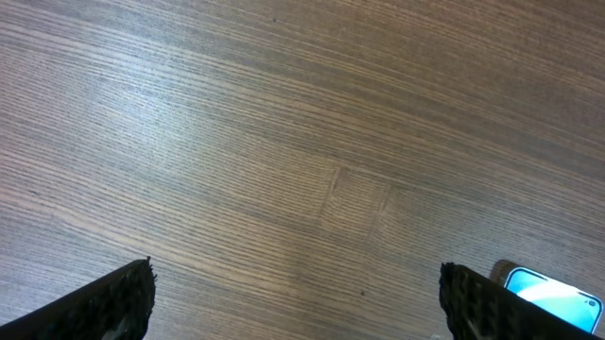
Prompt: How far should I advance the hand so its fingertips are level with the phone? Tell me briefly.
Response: I'd say 3.0 in.

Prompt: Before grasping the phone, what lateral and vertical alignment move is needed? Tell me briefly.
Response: Roughly 7.5 in to the right and 4.1 in down.

